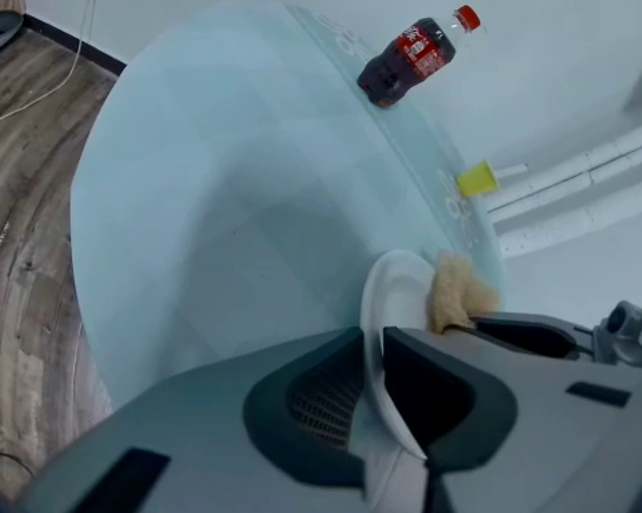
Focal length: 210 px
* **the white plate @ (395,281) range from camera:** 13.5 cm
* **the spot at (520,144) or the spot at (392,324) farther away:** the spot at (520,144)
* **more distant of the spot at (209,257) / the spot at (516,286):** the spot at (516,286)
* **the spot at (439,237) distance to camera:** 21.8 cm
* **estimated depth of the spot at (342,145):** 15.1 cm
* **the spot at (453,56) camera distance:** 14.0 cm
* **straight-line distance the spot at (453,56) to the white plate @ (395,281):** 26.0 cm
